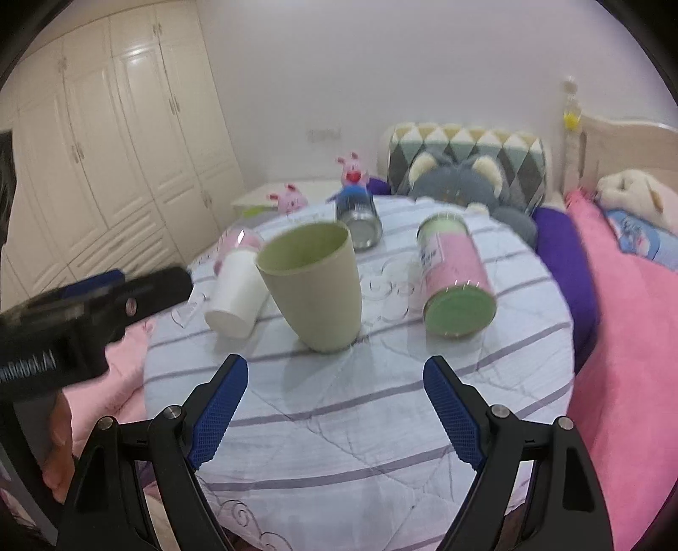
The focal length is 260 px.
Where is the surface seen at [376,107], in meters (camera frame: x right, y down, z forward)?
(0.210, -0.901, 1.049)

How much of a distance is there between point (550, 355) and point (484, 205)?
0.72m

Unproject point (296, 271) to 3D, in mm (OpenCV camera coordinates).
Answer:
(-25, -12, 174)

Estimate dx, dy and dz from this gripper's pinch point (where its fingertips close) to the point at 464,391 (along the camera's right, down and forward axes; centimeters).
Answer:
(4.6, 0.0, -4.9)

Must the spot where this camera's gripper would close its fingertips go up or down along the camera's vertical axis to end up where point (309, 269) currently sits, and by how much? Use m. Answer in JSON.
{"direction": "up", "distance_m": 0.050}

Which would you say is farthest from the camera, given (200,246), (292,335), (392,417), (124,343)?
(200,246)

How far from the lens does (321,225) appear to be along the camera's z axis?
22.2 centimetres

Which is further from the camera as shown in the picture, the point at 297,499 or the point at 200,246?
the point at 200,246

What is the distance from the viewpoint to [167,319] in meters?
0.33

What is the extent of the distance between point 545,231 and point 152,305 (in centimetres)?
84.9

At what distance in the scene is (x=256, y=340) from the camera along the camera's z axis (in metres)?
0.27

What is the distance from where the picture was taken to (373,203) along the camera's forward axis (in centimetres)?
37.6

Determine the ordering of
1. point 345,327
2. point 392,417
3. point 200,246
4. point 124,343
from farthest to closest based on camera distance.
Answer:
point 200,246, point 124,343, point 345,327, point 392,417

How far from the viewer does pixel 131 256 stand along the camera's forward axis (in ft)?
4.65

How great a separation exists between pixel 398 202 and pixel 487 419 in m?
0.46

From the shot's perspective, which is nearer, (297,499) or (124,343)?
(297,499)

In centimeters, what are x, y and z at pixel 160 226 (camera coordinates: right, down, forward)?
(-125.0, -45.6, 154.6)

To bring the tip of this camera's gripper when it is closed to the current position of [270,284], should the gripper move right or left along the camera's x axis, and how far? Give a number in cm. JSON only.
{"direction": "left", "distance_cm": 4.8}

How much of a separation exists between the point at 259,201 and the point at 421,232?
4.626 feet

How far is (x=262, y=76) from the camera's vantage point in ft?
4.00

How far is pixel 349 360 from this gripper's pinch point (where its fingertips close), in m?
0.10

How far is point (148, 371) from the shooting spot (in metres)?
0.26

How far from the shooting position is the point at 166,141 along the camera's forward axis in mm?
1360

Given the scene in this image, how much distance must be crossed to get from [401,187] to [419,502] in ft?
3.42

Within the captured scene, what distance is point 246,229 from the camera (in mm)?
368

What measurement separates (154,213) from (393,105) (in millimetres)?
1664

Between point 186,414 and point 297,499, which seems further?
point 297,499
